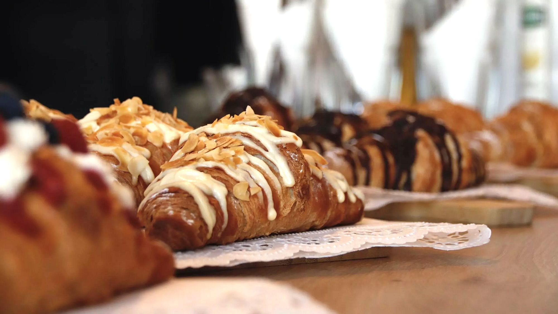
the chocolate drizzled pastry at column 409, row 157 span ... 6 inches
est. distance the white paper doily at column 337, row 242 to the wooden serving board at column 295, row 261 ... 1 inch
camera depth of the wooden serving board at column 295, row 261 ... 19 inches
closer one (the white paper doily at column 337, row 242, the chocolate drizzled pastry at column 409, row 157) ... the white paper doily
